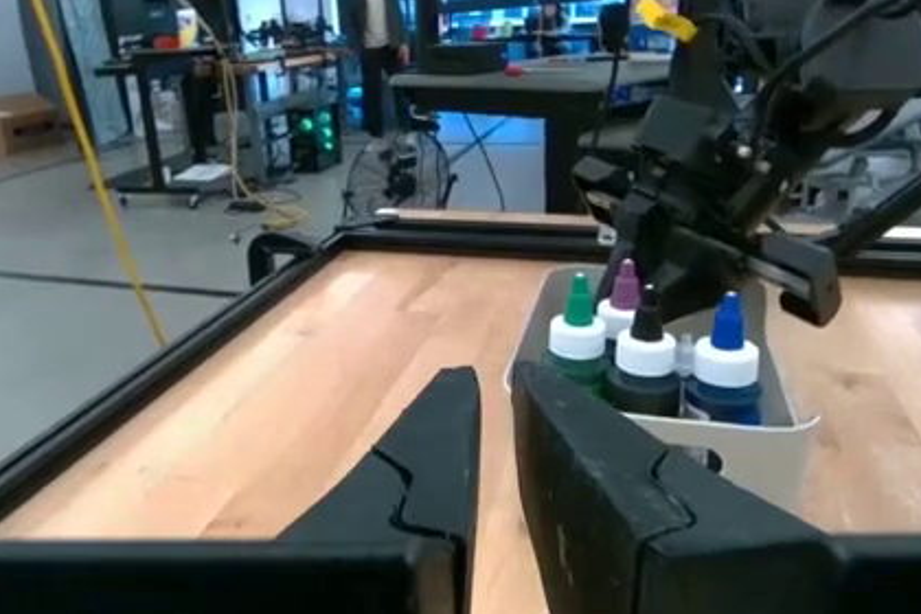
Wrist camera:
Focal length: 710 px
> Which way should I jog the tool to line it up with the small bottle at [575, 327], left or right? Use a full sentence.
From the hand's current position, the small bottle at [575, 327] is to the right.
> Is the small bottle at [575, 327] still farther away than 50 centimeters along the line the tool tip is pointing? Write 1 for yes and 0 for no.
0
